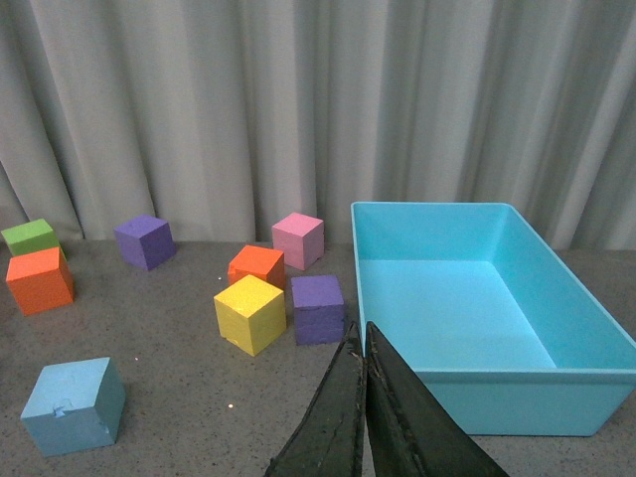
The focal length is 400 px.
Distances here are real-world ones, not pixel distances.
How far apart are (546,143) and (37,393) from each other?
28.56 inches

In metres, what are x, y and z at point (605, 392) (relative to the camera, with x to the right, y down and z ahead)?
(0.238, 0.124, 0.326)

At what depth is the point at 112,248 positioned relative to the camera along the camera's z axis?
68.4 centimetres

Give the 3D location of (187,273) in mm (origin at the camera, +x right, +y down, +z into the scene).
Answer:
(-204, 48, 616)

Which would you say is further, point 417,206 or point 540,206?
point 540,206

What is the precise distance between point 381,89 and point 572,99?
297 millimetres

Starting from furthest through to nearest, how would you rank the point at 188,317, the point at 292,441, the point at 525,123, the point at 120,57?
the point at 525,123
the point at 120,57
the point at 188,317
the point at 292,441

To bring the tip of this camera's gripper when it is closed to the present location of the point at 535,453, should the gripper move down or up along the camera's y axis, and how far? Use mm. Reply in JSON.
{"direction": "down", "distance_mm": 169}

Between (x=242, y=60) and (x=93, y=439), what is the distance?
1.688 ft

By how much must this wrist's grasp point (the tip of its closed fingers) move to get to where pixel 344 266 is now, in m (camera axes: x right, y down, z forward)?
(0.033, 0.015, 0.534)

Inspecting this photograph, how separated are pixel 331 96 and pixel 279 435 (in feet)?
1.587

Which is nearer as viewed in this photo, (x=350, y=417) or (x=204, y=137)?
(x=350, y=417)

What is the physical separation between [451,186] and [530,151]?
5.07 inches

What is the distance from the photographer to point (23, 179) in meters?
0.633

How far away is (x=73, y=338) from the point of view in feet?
1.621

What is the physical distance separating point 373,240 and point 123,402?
0.405 meters

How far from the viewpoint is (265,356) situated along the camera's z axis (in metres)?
0.463

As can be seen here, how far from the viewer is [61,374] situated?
36.6cm

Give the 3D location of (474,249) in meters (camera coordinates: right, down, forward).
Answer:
(0.249, 0.011, 0.630)

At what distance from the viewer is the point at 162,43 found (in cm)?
55.0

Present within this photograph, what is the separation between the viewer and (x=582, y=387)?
321mm

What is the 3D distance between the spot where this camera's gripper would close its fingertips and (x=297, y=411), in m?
0.333

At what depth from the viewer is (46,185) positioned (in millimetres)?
644

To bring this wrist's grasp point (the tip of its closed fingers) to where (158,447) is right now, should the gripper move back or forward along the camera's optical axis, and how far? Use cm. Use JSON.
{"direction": "forward", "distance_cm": 26.4}

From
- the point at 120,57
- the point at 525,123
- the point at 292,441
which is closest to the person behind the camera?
the point at 292,441

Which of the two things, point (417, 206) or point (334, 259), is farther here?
point (334, 259)

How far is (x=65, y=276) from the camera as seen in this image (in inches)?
21.62
